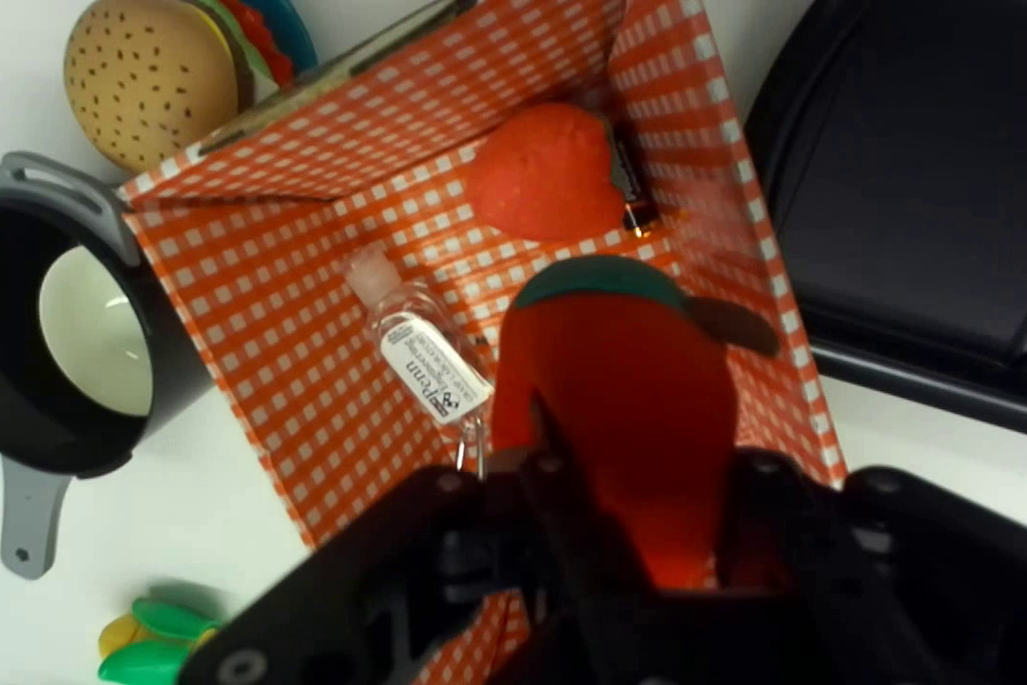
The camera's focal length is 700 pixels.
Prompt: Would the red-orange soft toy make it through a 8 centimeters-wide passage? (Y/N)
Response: Y

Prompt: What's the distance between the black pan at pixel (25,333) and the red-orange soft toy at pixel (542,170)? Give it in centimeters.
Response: The 3D distance between the black pan and the red-orange soft toy comes to 26.0 centimeters.

